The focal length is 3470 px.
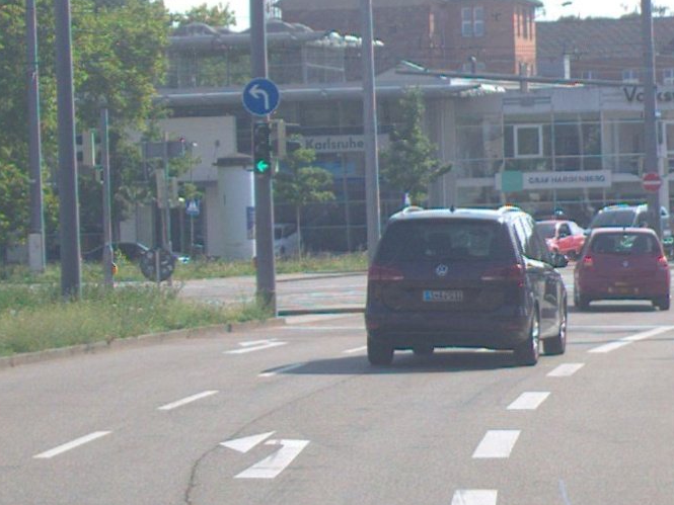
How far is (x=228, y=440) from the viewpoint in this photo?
82.5 ft

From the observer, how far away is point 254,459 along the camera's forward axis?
23.3m

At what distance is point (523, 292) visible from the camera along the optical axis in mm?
37115

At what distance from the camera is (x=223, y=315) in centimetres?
4774

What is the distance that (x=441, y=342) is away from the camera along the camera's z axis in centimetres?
3782

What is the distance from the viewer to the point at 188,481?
2123cm

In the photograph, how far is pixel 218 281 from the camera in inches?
2057

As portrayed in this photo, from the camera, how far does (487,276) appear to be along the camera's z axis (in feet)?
122
